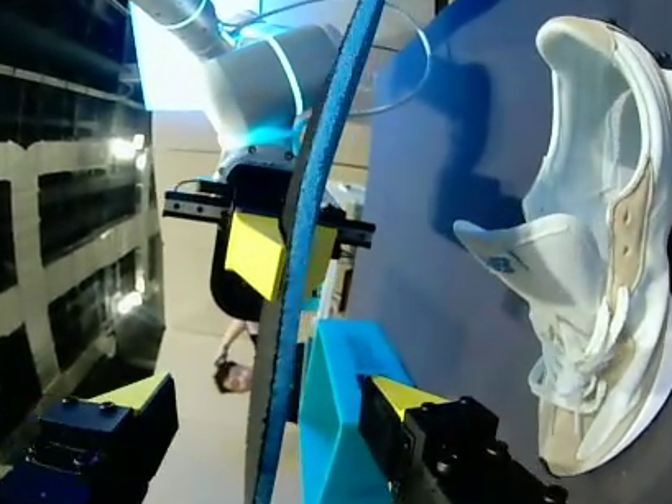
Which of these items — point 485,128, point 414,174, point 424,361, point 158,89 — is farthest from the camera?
point 158,89

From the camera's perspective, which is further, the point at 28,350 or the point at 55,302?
the point at 55,302

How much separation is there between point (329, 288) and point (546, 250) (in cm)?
187.5

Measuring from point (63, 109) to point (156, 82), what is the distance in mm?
3259

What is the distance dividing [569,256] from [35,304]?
512.9 centimetres

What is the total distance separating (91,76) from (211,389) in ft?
14.849

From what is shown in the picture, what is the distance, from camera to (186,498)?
5.184ft

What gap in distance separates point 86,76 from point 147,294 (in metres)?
4.279

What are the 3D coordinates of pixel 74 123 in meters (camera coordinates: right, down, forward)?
(-3.499, -1.800, 3.532)

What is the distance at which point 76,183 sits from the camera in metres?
3.835

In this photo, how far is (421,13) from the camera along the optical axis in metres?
1.891

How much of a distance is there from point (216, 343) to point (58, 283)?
9.846 ft

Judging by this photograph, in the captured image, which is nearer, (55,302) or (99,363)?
(55,302)

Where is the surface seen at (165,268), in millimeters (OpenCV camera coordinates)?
(-1366, 138, 2555)

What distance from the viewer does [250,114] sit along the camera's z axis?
1.083 ft

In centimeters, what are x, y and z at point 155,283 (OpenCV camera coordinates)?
(-345.0, 62.3, 603.0)

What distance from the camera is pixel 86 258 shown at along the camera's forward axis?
4288 mm

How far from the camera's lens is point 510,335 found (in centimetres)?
33.4

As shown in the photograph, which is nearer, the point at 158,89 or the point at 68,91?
the point at 158,89

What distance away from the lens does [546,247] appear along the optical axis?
118 mm

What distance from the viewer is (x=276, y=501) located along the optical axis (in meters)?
1.723

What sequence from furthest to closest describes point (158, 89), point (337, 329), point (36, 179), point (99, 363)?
point (99, 363), point (36, 179), point (158, 89), point (337, 329)

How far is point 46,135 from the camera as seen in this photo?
3.065 m
